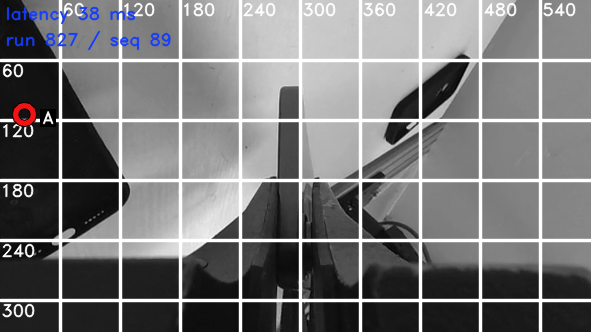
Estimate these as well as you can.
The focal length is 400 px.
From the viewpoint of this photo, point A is 148 millimetres away.
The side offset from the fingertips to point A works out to 102 millimetres left.
